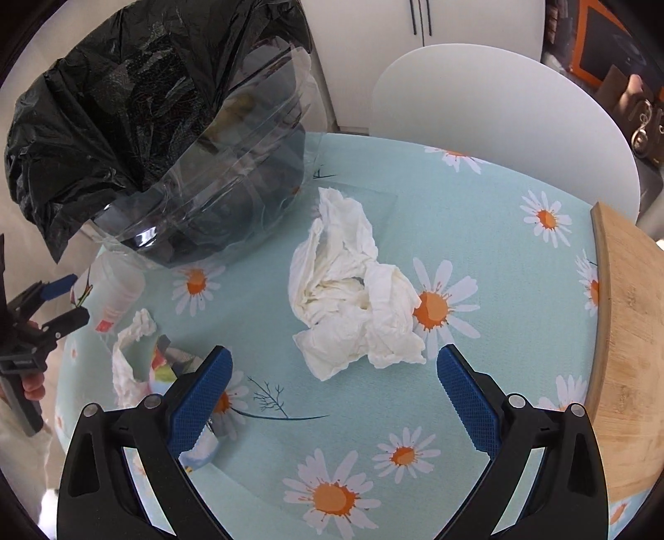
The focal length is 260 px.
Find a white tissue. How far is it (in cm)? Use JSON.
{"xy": [356, 304], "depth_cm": 12.0}
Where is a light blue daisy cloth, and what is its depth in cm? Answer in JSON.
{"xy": [369, 452], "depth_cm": 12.2}
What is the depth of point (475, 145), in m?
0.264
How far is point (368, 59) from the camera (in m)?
0.838
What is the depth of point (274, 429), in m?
0.139
